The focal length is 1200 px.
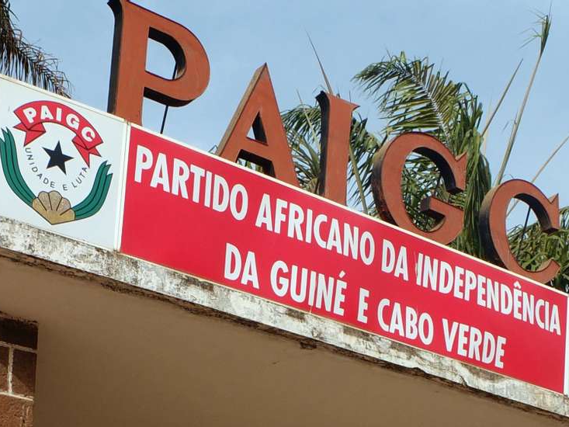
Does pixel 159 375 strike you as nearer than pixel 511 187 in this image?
Yes

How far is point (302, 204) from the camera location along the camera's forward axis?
8.66m

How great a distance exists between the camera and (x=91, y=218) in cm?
742

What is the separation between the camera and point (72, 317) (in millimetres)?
7884

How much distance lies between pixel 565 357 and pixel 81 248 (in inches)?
180

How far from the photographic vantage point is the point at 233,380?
8.99 m

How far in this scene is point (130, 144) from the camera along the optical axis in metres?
7.77

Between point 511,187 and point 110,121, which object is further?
point 511,187

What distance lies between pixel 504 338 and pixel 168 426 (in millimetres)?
2920

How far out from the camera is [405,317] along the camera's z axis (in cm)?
895

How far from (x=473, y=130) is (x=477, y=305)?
29.7 ft

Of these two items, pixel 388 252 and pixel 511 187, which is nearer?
pixel 388 252

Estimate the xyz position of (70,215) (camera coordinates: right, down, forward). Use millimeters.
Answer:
(-1305, 12, 7322)

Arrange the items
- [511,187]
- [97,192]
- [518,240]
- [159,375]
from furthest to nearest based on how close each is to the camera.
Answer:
[518,240], [511,187], [159,375], [97,192]

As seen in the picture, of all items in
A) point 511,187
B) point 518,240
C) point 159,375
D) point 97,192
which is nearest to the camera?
point 97,192

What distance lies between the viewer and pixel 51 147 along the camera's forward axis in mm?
7361

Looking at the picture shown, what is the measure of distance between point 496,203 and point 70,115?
467cm

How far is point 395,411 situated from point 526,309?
1403mm

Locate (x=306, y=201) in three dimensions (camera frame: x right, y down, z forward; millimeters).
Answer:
(157, -87, 8703)

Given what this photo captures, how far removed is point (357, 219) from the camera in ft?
29.4

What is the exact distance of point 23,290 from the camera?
7497mm

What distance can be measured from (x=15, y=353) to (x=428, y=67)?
43.6ft

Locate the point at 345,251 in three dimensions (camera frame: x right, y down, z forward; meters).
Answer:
(0.44, 0.28, 8.77)
